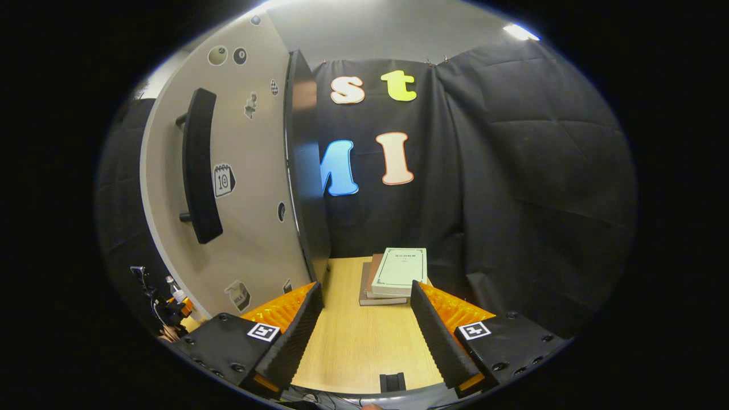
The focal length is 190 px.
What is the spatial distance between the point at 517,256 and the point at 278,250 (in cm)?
82.2

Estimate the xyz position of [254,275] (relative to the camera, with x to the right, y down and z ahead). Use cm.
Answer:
(-15.6, 10.6, 20.3)

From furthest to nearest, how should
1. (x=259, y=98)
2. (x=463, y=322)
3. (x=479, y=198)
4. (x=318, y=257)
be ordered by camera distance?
(x=479, y=198), (x=318, y=257), (x=259, y=98), (x=463, y=322)

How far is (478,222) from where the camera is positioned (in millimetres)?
684

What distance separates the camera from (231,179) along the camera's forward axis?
0.173 metres

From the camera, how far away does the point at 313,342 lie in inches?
12.95

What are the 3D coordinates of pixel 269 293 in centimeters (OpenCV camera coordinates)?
(-15.2, 15.2, 22.9)

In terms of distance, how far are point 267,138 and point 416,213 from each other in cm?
71.0

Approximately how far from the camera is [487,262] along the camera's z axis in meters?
0.653

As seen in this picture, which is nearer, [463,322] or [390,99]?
[463,322]

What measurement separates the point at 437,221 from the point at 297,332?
32.02 inches

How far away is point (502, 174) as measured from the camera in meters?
0.565

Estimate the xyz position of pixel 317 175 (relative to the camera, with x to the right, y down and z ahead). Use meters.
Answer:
(-0.164, -0.132, 0.591)

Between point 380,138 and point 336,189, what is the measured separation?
33.8cm

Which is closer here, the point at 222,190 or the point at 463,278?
the point at 222,190

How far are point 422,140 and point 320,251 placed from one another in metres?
0.693

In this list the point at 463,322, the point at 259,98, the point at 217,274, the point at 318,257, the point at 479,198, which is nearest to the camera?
the point at 463,322

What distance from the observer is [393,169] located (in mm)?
790

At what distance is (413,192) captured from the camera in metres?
0.802

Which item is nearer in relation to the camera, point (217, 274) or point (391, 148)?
point (217, 274)

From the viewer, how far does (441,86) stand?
67.8cm

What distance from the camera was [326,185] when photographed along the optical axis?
0.793 m

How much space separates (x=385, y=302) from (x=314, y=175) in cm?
49.0
